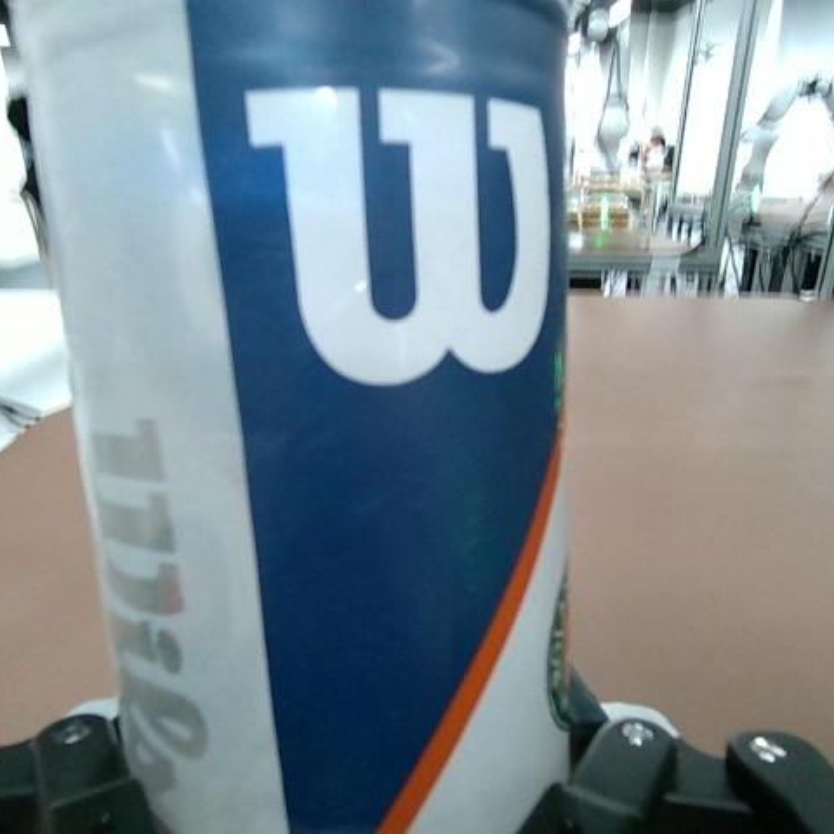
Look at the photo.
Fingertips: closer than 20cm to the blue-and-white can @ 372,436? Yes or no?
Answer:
Yes
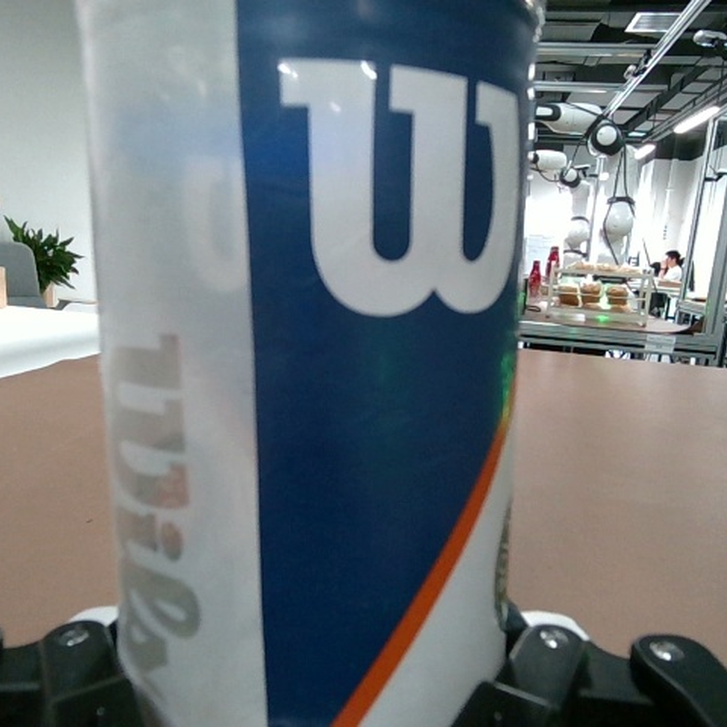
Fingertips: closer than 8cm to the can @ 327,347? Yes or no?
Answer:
No
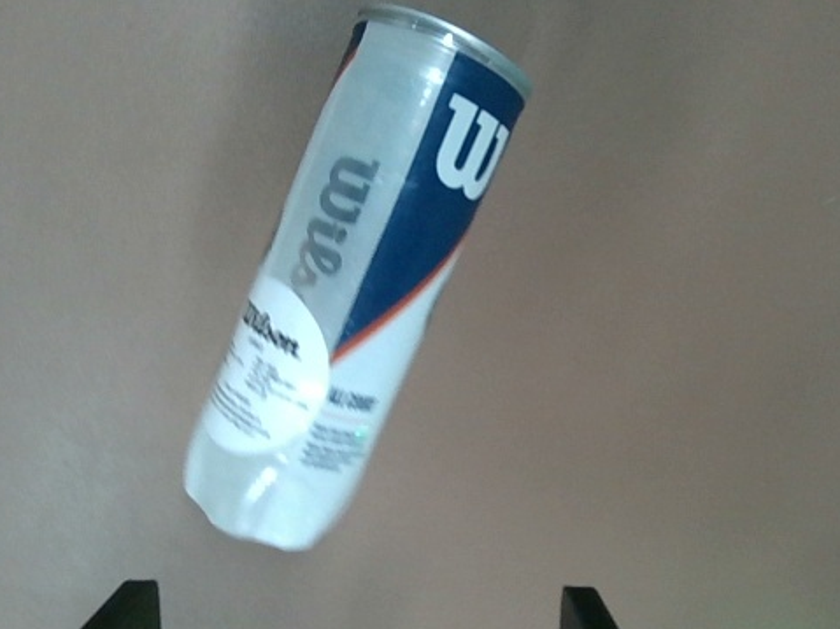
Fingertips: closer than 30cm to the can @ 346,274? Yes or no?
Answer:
Yes
